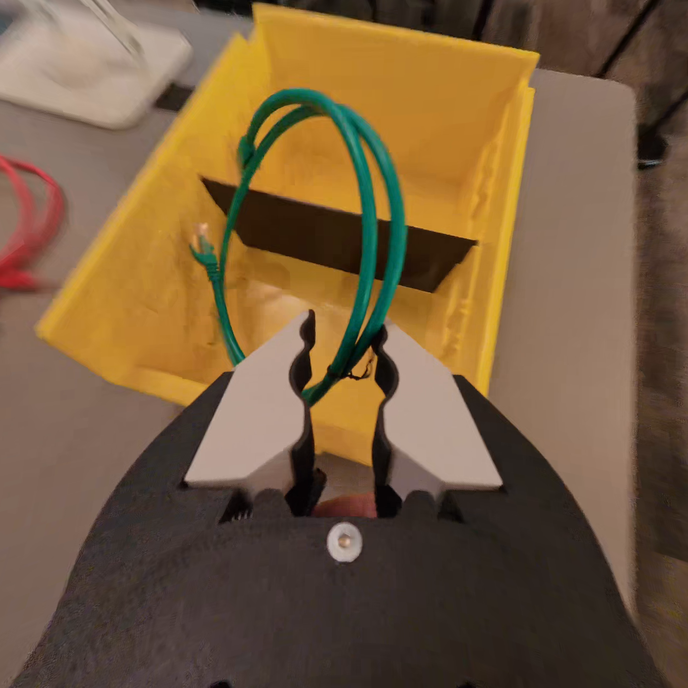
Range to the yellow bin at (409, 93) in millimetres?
about 237 millimetres
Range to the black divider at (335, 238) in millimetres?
about 224 millimetres
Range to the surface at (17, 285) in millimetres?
about 253 millimetres
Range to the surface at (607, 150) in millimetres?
about 307 millimetres
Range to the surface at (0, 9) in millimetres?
about 395 millimetres
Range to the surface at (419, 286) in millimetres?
about 253 millimetres
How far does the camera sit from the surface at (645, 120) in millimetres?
about 1299 millimetres
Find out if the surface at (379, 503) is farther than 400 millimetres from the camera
no
